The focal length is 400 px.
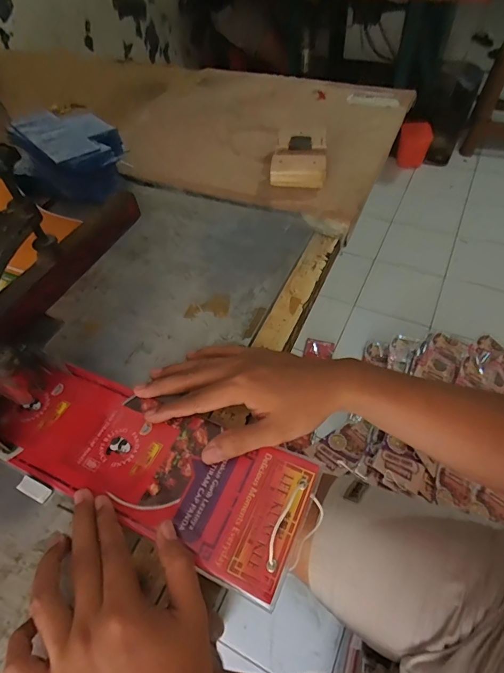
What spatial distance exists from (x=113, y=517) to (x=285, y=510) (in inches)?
5.22

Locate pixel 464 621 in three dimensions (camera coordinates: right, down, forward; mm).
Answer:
(215, 289, 402)

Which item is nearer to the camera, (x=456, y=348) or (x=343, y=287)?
(x=456, y=348)

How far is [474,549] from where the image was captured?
1.453ft

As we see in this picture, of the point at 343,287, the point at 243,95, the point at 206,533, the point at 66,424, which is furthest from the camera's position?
the point at 343,287

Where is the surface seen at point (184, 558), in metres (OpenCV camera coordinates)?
(-0.048, 0.157, 0.282)

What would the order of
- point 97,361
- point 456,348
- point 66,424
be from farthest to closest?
point 456,348 → point 97,361 → point 66,424

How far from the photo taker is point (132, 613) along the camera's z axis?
249 mm

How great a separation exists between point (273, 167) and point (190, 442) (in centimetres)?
42.0

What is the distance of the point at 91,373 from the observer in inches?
15.89

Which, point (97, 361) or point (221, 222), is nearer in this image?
point (97, 361)

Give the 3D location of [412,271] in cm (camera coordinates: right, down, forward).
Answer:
(74.7, -30.2, 184.9)

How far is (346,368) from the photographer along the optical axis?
0.37 metres

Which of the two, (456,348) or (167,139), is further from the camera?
(456,348)

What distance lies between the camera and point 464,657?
15.26 inches

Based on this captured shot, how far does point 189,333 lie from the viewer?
1.415 ft

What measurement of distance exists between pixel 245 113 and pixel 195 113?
9.8 centimetres

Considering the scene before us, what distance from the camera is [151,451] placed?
1.138 ft

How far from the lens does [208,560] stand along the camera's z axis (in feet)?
0.96

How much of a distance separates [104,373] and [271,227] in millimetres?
287

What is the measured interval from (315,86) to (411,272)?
3.982 feet

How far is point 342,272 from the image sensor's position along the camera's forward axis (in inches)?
79.85

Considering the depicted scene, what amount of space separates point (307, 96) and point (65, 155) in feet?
1.70
